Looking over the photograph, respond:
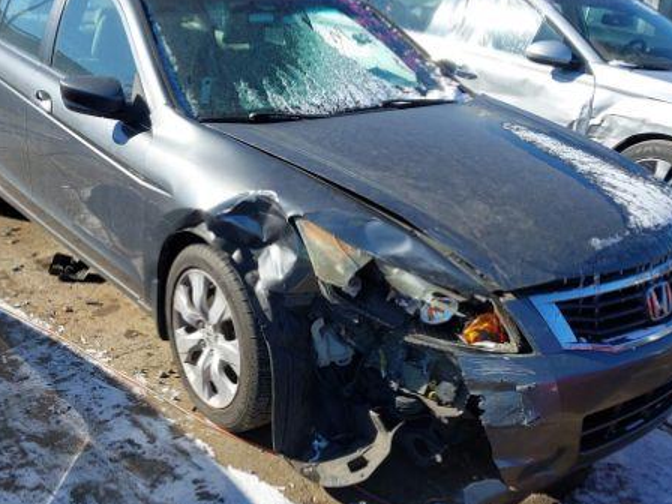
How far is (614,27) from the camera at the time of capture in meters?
5.78

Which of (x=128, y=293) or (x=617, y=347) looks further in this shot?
(x=128, y=293)

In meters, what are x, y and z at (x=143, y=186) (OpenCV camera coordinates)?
(-0.78, -0.27, 3.02)

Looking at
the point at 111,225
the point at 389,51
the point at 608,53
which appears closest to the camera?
the point at 111,225

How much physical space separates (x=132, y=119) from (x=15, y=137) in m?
1.30

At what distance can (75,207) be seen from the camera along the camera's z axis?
11.8 feet

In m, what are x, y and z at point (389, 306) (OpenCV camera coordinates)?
(0.16, 0.17, 2.29)

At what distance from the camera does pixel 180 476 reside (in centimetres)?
272

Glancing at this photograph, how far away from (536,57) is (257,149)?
3.21m

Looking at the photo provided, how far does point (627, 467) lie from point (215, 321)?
5.58 feet

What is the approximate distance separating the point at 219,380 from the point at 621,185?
1.72 meters

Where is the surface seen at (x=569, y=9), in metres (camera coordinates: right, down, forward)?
(1.76, -1.83, 5.73)

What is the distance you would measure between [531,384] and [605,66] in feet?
12.7

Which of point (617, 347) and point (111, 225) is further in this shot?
point (111, 225)

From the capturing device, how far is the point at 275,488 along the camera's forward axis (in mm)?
2718

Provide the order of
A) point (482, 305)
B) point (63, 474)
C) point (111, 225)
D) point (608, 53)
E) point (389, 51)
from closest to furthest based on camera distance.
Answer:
point (482, 305)
point (63, 474)
point (111, 225)
point (389, 51)
point (608, 53)

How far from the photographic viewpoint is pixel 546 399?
7.06 ft

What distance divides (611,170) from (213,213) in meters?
1.62

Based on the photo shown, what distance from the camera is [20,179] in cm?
410

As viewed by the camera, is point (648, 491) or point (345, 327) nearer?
point (345, 327)

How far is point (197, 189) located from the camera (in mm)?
2773

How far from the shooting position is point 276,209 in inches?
99.3

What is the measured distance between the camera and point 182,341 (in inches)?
119
